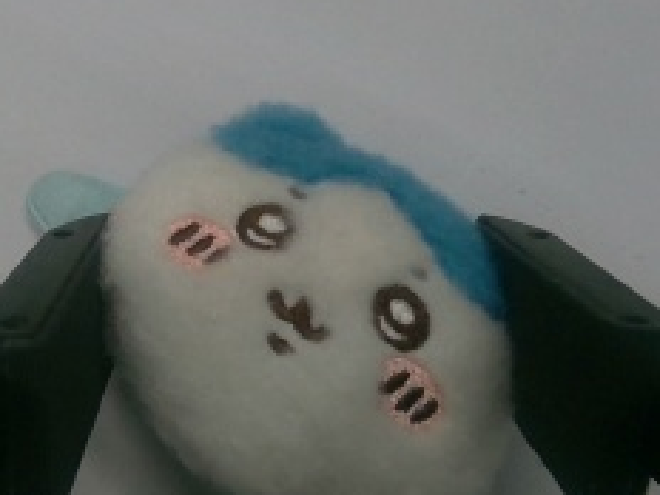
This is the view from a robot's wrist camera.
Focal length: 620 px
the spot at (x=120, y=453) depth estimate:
9.8 centimeters
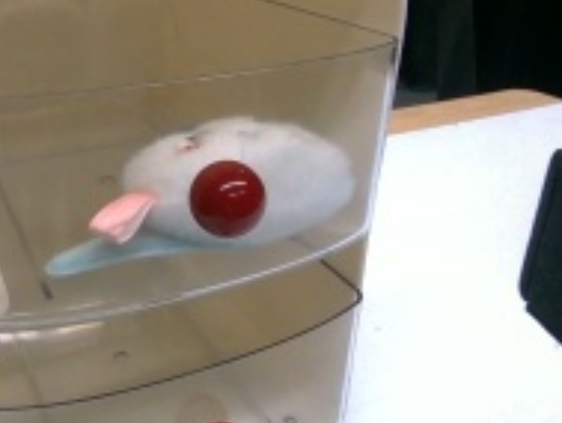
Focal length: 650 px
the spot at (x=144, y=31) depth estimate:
29.1 centimeters
